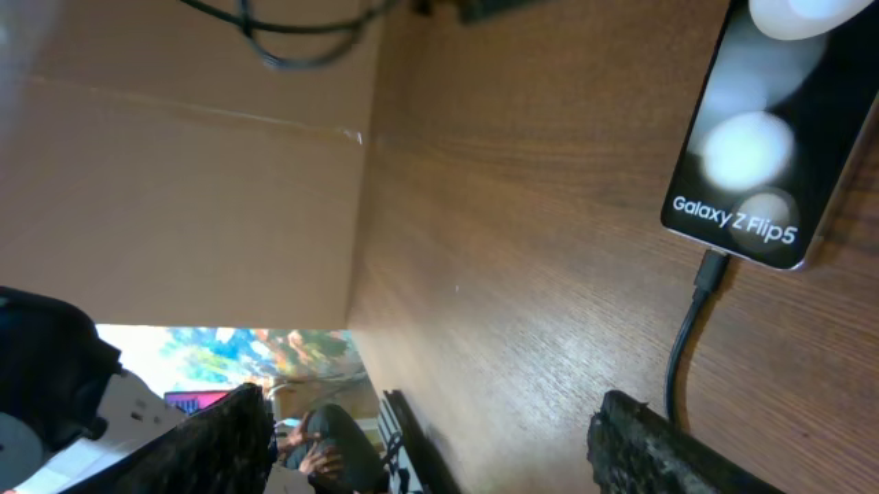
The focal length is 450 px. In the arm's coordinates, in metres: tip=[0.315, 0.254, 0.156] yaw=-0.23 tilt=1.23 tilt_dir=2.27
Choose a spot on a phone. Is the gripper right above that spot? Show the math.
Phone: pixel (779, 121)
Going straight down, the gripper lands at: (853, 376)
Error right in the picture ≈ -0.008 m
Error up in the picture ≈ 0.102 m
Picture right, in the arm's axes = (cos(yaw), sin(yaw)) = (cos(-0.23), sin(-0.23)) = (0.974, -0.228)
Picture up, in the arm's axes = (-sin(yaw), cos(yaw)) = (0.228, 0.974)
Move = error right * picture right + error up * picture up = -0.008 * (0.974, -0.228) + 0.102 * (0.228, 0.974) = (0.015, 0.101) m
New position = tip + move = (0.315, 0.254) + (0.015, 0.101) = (0.330, 0.355) m
Length of the move = sqrt(0.015^2 + 0.101^2) = 0.102 m
Lined up (within 0.02 m)? 0.102 >= 0.02, so no
